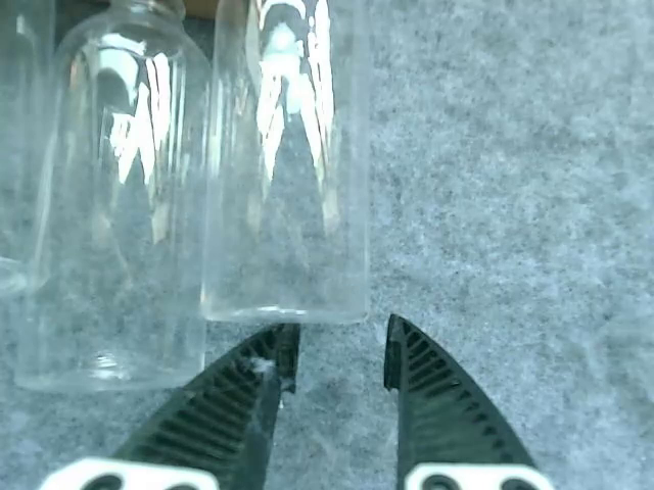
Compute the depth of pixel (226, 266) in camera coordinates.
13.8cm.

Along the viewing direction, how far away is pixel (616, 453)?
13.2cm.

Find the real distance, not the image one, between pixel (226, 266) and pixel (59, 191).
5.6cm.

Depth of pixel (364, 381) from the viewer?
13.4cm.

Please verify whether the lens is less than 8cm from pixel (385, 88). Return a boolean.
False

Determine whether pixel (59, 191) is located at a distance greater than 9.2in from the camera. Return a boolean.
False

